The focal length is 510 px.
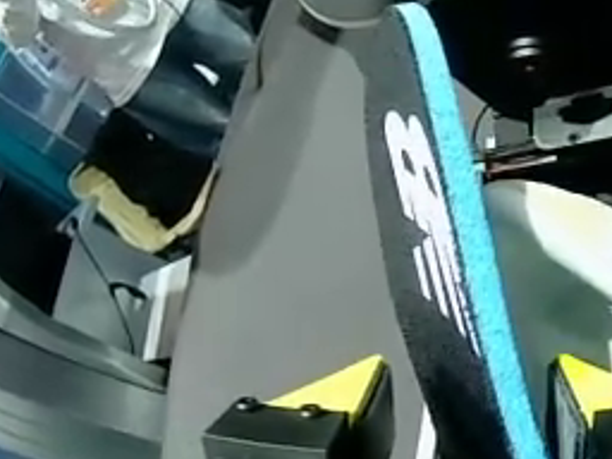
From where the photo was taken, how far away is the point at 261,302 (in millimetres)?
372

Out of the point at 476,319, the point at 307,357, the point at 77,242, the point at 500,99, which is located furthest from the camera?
the point at 77,242

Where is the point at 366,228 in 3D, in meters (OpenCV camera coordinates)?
(0.038, -0.001, 0.318)

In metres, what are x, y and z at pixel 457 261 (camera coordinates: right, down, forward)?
(0.026, 0.006, 0.084)

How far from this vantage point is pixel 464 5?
119mm

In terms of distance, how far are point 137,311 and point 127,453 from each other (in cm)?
51.8

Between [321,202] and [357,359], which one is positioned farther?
[321,202]

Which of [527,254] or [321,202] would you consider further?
[321,202]

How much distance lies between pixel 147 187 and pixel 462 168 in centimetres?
196.8

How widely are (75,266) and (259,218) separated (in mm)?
836

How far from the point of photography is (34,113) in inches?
76.97

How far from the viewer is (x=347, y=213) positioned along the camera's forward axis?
338 mm

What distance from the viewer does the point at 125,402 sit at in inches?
28.39

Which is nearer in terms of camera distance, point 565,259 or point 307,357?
point 565,259

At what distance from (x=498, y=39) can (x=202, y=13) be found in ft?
3.696

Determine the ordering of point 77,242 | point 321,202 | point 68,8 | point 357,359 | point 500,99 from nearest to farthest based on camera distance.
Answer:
point 500,99 < point 357,359 < point 321,202 < point 68,8 < point 77,242

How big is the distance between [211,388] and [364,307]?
0.531 feet

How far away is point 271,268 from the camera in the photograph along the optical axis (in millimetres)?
381

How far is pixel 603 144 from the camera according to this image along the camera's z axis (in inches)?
5.56

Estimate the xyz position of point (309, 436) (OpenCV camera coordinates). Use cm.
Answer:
(-0.1, 3.7, 8.7)

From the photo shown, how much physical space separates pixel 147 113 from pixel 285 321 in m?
0.998

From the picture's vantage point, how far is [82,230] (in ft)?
3.735

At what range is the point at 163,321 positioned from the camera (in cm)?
103.3
